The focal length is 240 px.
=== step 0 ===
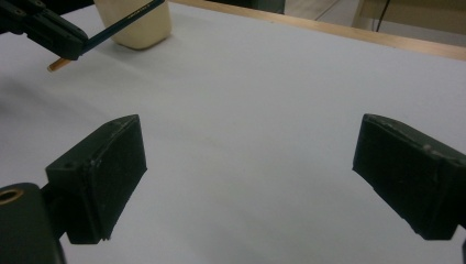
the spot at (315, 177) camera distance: 8 inches
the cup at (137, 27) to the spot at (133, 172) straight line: 13 inches
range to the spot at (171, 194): 8 inches
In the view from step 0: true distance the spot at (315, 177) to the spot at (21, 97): 14 inches
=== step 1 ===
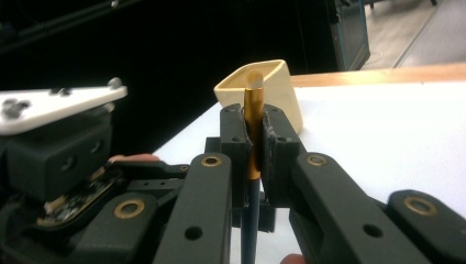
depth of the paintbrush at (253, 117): 4 inches
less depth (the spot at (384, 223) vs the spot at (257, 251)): the spot at (384, 223)
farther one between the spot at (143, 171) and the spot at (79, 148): the spot at (143, 171)
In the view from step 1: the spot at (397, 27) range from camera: 96 inches
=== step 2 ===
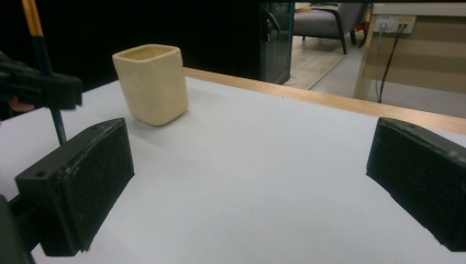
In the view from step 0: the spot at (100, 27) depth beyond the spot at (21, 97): 6 inches
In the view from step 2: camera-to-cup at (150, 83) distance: 14 inches
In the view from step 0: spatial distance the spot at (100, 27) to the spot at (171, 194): 16 inches
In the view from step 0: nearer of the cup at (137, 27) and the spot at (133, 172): the spot at (133, 172)
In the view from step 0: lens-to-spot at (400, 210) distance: 3 inches
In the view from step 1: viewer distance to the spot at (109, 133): 5 inches
